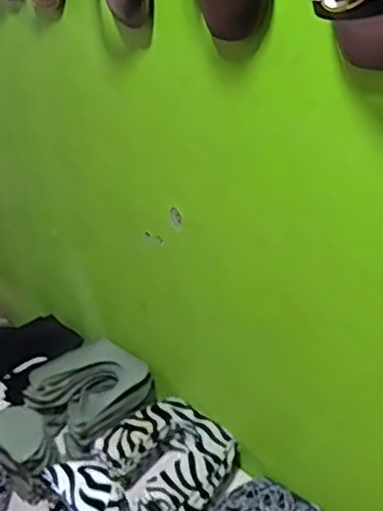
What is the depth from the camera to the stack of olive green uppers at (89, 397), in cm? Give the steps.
Edges: (51, 434), (145, 362)
True size across the view ≈ 16.8 cm
Apparent size = √((145 - 51)² + (434 - 362)²) = 118 px
Focal length ≈ 610 px
Distance = focal length · true size / apparent size = 610 · 16.8 / 118 = 86.8 cm
